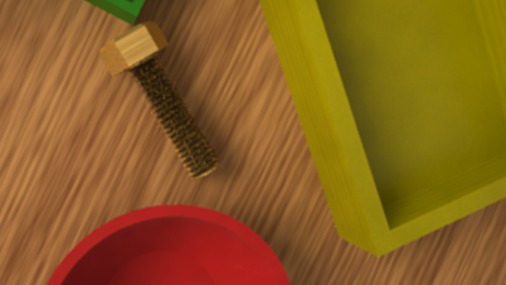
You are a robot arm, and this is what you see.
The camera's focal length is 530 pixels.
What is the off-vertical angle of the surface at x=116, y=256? 46°
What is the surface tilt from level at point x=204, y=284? 0°
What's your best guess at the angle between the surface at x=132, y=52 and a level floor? 0°
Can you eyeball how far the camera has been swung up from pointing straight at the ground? 17°
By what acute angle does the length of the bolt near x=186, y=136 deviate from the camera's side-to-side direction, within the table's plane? 60°
